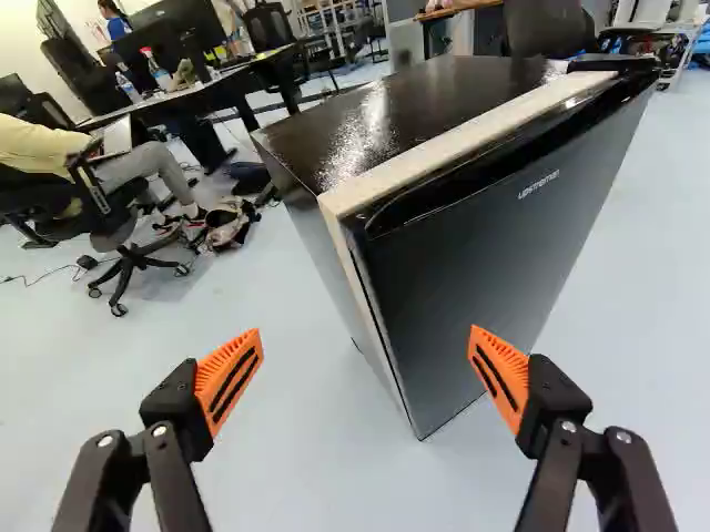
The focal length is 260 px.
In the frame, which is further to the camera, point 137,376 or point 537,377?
point 137,376

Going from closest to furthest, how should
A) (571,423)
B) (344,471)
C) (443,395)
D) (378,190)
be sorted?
(571,423) → (378,190) → (443,395) → (344,471)

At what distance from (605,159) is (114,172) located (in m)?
1.866

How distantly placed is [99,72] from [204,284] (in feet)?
4.722

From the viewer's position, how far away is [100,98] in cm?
156.5

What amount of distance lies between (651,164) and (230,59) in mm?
2693

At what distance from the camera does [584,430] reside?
0.106 metres

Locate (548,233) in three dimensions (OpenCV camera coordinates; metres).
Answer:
(0.278, -0.066, 0.399)

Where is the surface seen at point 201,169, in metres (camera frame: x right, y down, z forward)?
(-1.830, -1.202, 2.926)

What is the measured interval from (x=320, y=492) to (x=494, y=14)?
12.552 feet

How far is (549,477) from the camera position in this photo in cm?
8.7

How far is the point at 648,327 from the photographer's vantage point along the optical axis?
2.785 feet

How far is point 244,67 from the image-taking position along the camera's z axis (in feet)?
5.141

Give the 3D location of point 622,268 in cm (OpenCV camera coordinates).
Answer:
(100.5, -3.1, 101.2)

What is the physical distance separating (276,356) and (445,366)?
0.790 metres

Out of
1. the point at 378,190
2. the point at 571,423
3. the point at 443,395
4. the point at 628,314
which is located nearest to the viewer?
the point at 571,423

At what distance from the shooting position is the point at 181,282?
1560 mm

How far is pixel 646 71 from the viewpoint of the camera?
30.3cm

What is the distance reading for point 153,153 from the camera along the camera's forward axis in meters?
1.381

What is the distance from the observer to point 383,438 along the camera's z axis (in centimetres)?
79.8

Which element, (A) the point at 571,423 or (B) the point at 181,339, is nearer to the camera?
(A) the point at 571,423

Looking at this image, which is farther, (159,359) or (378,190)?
(159,359)

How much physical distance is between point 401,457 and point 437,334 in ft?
1.843
